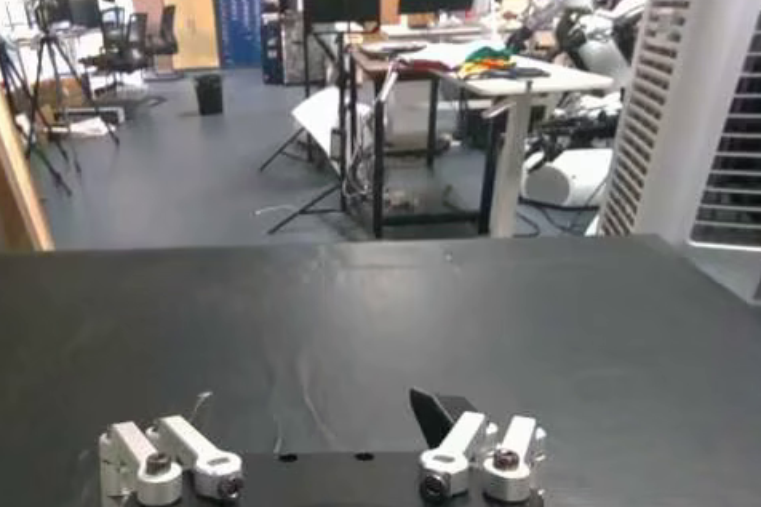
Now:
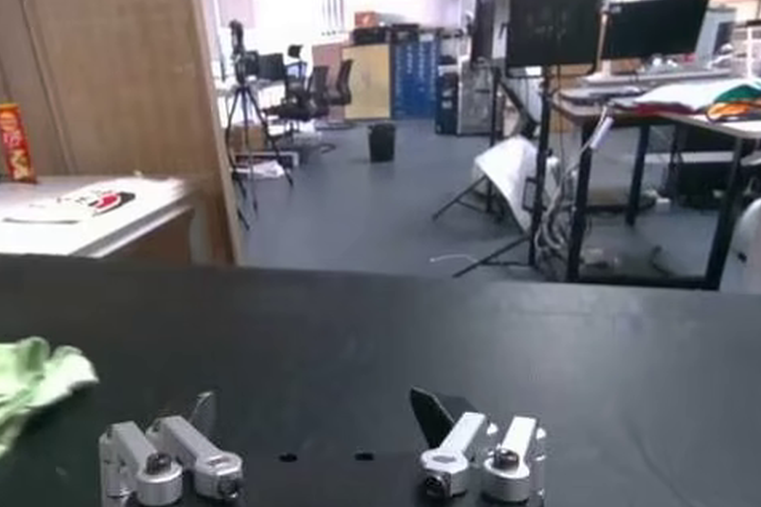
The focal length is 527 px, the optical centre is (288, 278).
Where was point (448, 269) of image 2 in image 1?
[272, 220]
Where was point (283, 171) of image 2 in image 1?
[107, 129]
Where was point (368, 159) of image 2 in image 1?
[197, 112]
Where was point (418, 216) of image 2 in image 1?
[245, 170]
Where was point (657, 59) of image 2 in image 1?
[443, 15]
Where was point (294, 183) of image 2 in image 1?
[121, 141]
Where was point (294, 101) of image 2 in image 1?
[115, 51]
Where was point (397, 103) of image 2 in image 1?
[225, 51]
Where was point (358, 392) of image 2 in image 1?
[80, 373]
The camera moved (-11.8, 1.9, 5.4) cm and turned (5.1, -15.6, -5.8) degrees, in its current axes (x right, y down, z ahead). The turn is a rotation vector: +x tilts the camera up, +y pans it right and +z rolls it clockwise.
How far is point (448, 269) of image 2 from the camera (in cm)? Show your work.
Same point in image 1: (272, 220)
Lens distortion: small
Corrected for the turn = (272, 220) rotated by (-5.1, 15.6, 5.8) degrees = (421, 272)
Disparity in x = 421 - 448 = -27 px
Pixels from centre = 421 - 288 = 133 px
Depth = (focal length * move right - pixels from centre * move ahead) / disparity = (527 * (-11.8) - 133 * 5.4) / (-27) = (-6218.6 - 718.2) / (-27) = -6936.8 / (-27) = 256.9 cm
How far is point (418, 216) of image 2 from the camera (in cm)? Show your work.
Same point in image 1: (245, 170)
Lens distortion: small
Corrected for the turn = (245, 170) rotated by (-5.1, 15.6, 5.8) degrees = (398, 220)
Disparity in x = 398 - 418 = -20 px
Pixels from centre = 398 - 288 = 110 px
Depth = (focal length * move right - pixels from centre * move ahead) / disparity = (527 * (-11.8) - 110 * 5.4) / (-20) = (-6218.6 - 594) / (-20) = -6812.6 / (-20) = 340.6 cm
